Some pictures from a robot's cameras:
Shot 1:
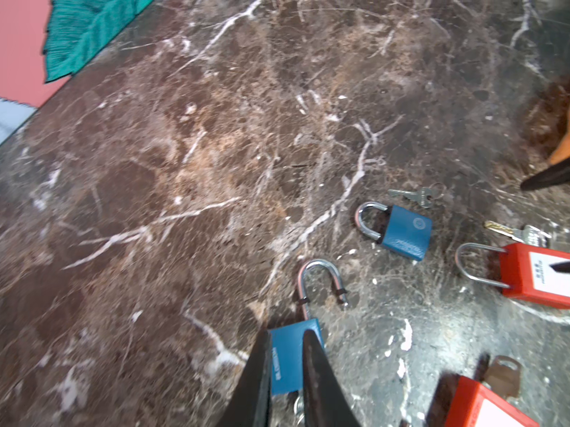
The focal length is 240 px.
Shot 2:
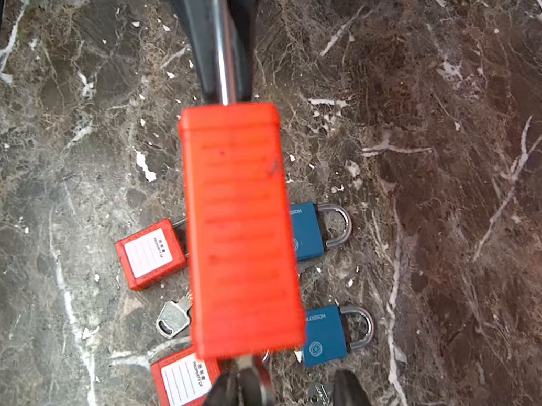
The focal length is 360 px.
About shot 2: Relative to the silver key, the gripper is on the right.
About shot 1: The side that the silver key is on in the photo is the right.
